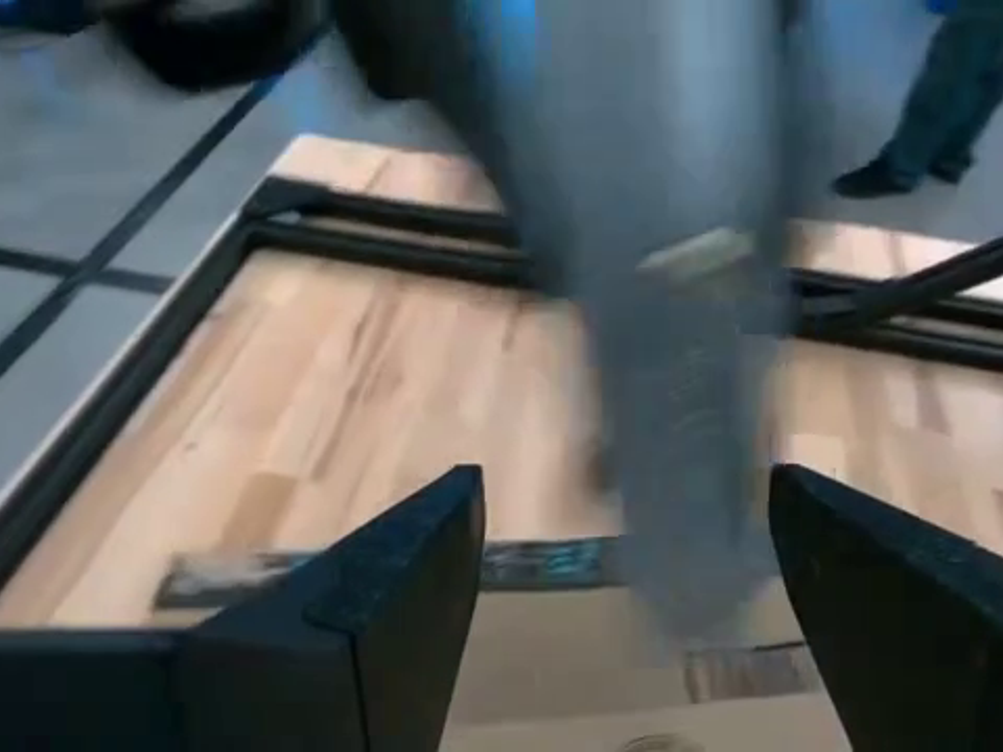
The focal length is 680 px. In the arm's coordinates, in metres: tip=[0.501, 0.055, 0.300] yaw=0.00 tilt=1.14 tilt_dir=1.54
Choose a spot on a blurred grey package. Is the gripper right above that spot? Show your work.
Blurred grey package: at (684, 314)
Going straight down, the gripper lands at: (635, 499)
Offset right in the image: about 0.001 m
Offset up in the image: about 0.002 m
Image right, in the arm's axes = (cos(yaw), sin(yaw)) = (cos(0.00), sin(0.00)) = (1.000, 0.000)
Image up, in the arm's axes = (-sin(yaw), cos(yaw)) = (0.000, 1.000)
Move = offset right * image right + offset up * image up = 0.001 * (1.000, 0.000) + 0.002 * (0.000, 1.000) = (0.001, 0.002) m
New position = tip + move = (0.501, 0.055) + (0.001, 0.002) = (0.502, 0.057) m
Length of the move = sqrt(0.001^2 + 0.002^2) = 0.002 m
Lined up (within 0.02 m)? 0.002 < 0.02, so yes
